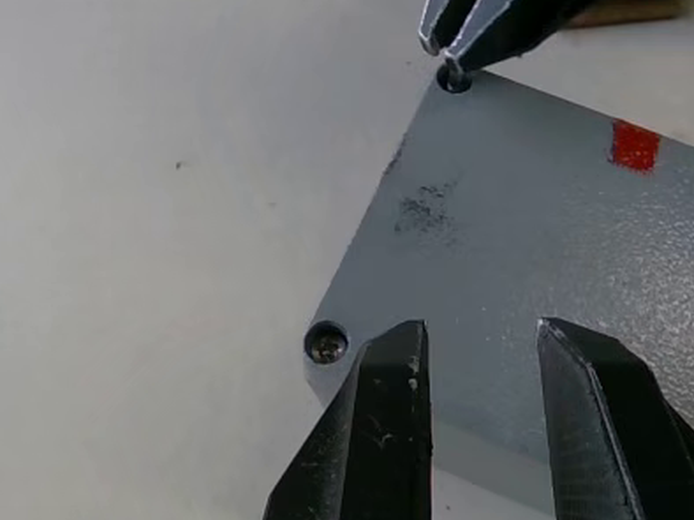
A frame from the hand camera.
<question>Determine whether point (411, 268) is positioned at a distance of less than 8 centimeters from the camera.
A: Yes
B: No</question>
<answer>B</answer>
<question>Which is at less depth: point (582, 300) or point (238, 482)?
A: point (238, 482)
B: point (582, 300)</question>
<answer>B</answer>
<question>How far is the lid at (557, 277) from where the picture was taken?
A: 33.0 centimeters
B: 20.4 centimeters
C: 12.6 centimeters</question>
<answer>C</answer>
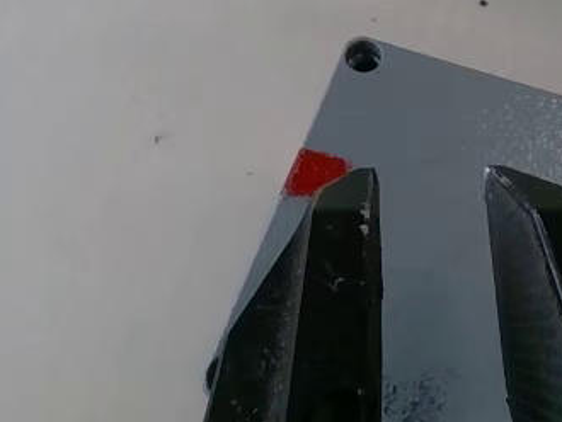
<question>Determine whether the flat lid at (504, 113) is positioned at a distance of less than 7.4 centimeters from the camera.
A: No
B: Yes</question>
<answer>A</answer>
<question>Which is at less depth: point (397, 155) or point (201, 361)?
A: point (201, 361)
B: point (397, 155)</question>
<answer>B</answer>
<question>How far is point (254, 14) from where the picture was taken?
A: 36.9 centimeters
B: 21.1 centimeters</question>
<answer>B</answer>
